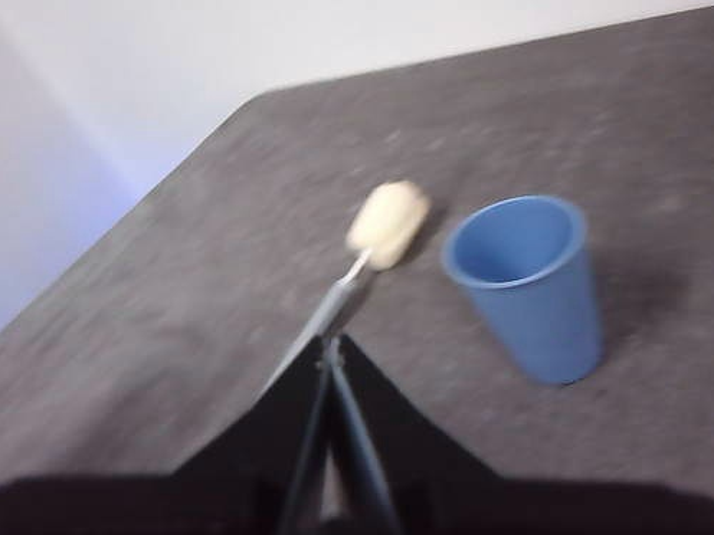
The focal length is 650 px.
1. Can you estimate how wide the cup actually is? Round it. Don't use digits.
Three inches
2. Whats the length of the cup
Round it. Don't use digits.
Five inches
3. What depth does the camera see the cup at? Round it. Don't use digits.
Seventeen inches
